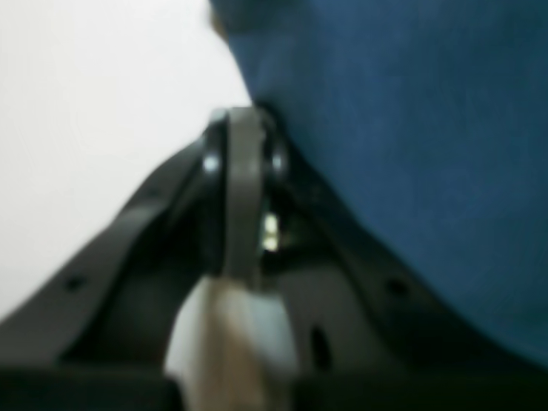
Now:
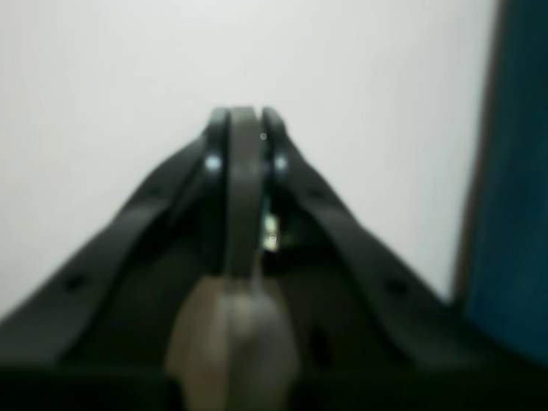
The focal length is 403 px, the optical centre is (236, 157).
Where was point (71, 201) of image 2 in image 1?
[0, 180]
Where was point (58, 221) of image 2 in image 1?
out of view
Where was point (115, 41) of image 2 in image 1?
[24, 21]
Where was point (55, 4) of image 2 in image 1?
out of view
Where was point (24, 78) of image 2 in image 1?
out of view
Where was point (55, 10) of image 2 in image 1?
out of view
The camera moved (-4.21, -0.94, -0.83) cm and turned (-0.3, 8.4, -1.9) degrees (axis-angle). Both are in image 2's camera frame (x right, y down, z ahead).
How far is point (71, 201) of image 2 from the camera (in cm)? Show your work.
Match in image 1: (0, 180)
Lens distortion: small
With the camera's turn undone = (0, 180) rotated by (0.3, -8.4, 1.9) degrees = (-88, 170)
Parallax in x = -88 - 71 = -159 px
Pixels from centre = -88 - 236 = -324 px
Depth = (focal length × move right - pixels from centre × move ahead) / parallax = (403 × (-4.21) - (-324) × (-0.83)) / (-159) = (-1696.63 - 268.92) / (-159) = -1965.55 / (-159) = 12.4 cm
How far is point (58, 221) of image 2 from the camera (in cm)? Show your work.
Match in image 1: out of view, so can't triangulate
Estimated depth ≈ 12.4 cm
